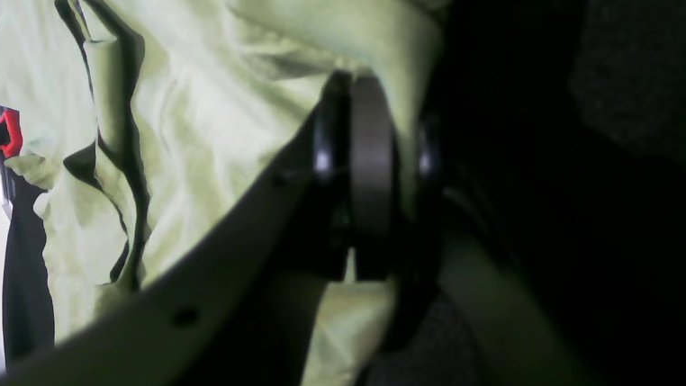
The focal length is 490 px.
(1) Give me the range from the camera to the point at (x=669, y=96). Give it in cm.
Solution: 7.4
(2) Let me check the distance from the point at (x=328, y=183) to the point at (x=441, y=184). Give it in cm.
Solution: 2.0
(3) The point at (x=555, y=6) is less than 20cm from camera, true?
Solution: yes
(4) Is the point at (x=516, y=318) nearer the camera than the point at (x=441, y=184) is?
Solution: yes
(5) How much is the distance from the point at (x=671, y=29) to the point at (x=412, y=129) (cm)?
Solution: 4.6
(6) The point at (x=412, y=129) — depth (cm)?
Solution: 9.2
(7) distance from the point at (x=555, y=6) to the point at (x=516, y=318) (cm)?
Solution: 5.8
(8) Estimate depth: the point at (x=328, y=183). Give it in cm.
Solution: 8.8
